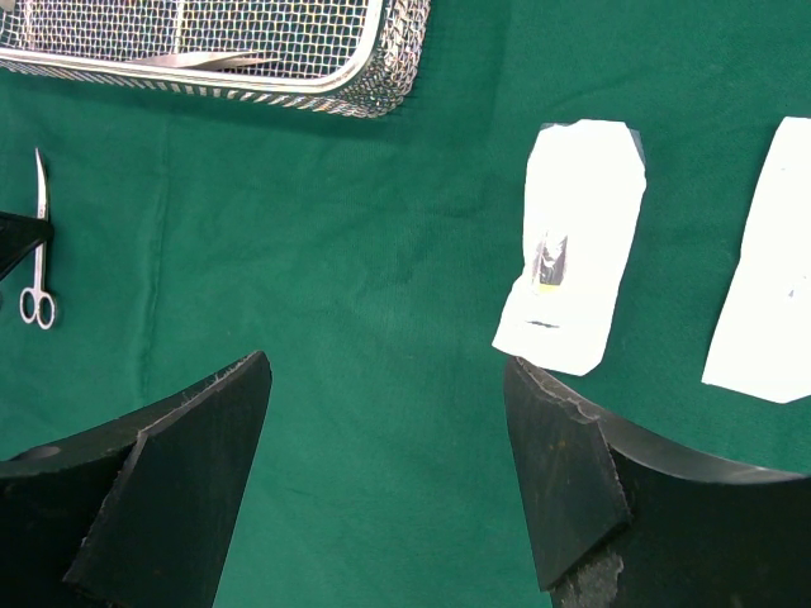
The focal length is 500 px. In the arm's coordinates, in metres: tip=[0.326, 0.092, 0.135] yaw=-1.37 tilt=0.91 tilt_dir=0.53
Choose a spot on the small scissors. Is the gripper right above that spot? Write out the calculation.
Small scissors: at (34, 300)
Going straight down, the gripper lands at: (481, 334)
Gap right in the picture ≈ -0.362 m
Gap up in the picture ≈ 0.010 m
Picture right, in the arm's axes = (cos(yaw), sin(yaw)) = (cos(-1.37), sin(-1.37)) = (0.199, -0.980)
Picture up, in the arm's axes = (-sin(yaw), cos(yaw)) = (0.980, 0.199)
Move = gap right * picture right + gap up * picture up = -0.362 * (0.199, -0.980) + 0.010 * (0.980, 0.199) = (-0.062, 0.357) m
New position = tip + move = (0.326, 0.092) + (-0.062, 0.357) = (0.264, 0.449) m
Length of the move = sqrt((-0.062)^2 + 0.357^2) = 0.362 m
Lined up (within 0.02 m)? 0.362 >= 0.02, so no
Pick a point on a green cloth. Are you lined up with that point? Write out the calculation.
Green cloth: at (347, 247)
Going straight down, the gripper lands at: (481, 334)
Gap right in the picture ≈ -0.078 m
Gap up in the picture ≈ 0.047 m
Picture right, in the arm's axes = (cos(yaw), sin(yaw)) = (cos(-1.37), sin(-1.37)) = (0.199, -0.980)
Picture up, in the arm's axes = (-sin(yaw), cos(yaw)) = (0.980, 0.199)
Move = gap right * picture right + gap up * picture up = -0.078 * (0.199, -0.980) + 0.047 * (0.980, 0.199) = (0.031, 0.086) m
New position = tip + move = (0.326, 0.092) + (0.031, 0.086) = (0.357, 0.178) m
Length of the move = sqrt(0.031^2 + 0.086^2) = 0.091 m
Lined up (within 0.02 m)? 0.091 >= 0.02, so no
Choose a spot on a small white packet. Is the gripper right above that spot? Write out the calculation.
Small white packet: at (584, 193)
Going straight down, the gripper lands at: (481, 334)
Gap right in the picture ≈ 0.049 m
Gap up in the picture ≈ 0.067 m
Picture right, in the arm's axes = (cos(yaw), sin(yaw)) = (cos(-1.37), sin(-1.37)) = (0.199, -0.980)
Picture up, in the arm's axes = (-sin(yaw), cos(yaw)) = (0.980, 0.199)
Move = gap right * picture right + gap up * picture up = 0.049 * (0.199, -0.980) + 0.067 * (0.980, 0.199) = (0.075, -0.035) m
New position = tip + move = (0.326, 0.092) + (0.075, -0.035) = (0.401, 0.057) m
Length of the move = sqrt(0.075^2 + (-0.035)^2) = 0.083 m
Lined up (within 0.02 m)? 0.083 >= 0.02, so no
